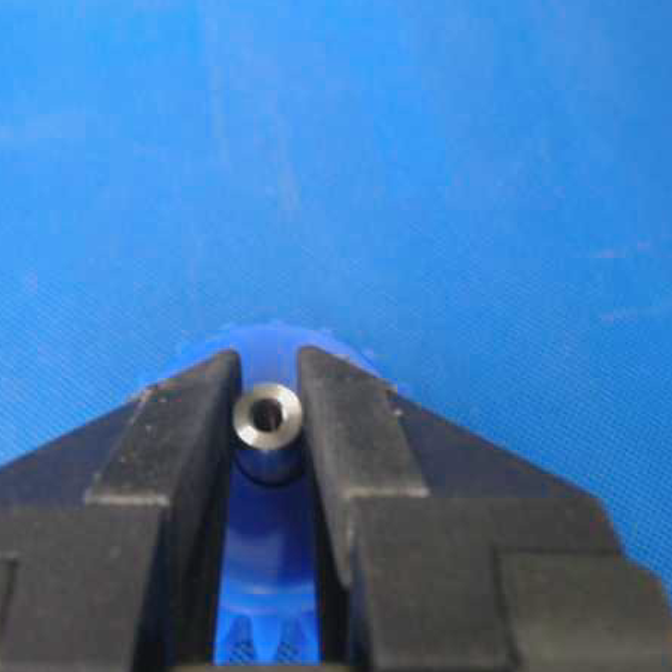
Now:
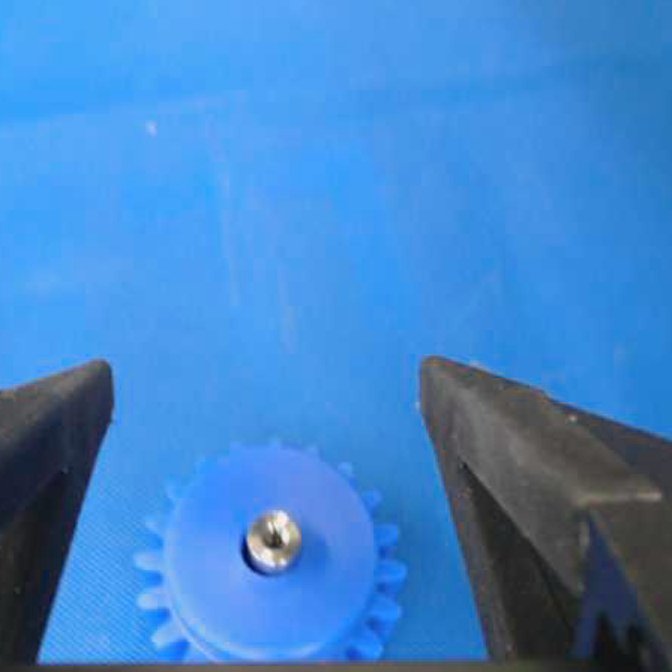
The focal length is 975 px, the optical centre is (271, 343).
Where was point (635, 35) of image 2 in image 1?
out of view
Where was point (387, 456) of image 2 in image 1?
[406, 329]
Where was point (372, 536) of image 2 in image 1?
hidden
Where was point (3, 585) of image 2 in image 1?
on the gripper
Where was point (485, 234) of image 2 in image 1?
[517, 69]
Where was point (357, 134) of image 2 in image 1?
out of view
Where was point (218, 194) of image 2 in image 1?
[197, 31]
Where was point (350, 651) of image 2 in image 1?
hidden
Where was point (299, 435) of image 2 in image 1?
[299, 308]
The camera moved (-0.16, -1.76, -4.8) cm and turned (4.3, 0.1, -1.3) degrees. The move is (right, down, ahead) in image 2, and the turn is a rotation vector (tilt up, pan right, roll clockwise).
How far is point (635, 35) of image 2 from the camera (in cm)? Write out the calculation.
Match in image 1: out of view, so can't triangulate
Depth by eye ≈ 36.6 cm
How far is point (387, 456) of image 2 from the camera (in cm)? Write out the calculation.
Match in image 1: (406, 329)
Lens distortion: small
Corrected for the turn = (406, 329) rotated by (-4.3, -0.1, 1.3) degrees = (404, 405)
Shift in y = 405 − 456 = -51 px
Pixels from centre = 405 − 343 = 62 px
Depth = (focal length × move down − pixels from centre × move ahead) ÷ shift = (975 × (-1.76) − 62 × (-4.8)) ÷ (-51) = (-1716 − (-297.6)) ÷ (-51) = -1418.4 ÷ (-51) = 27.8 cm
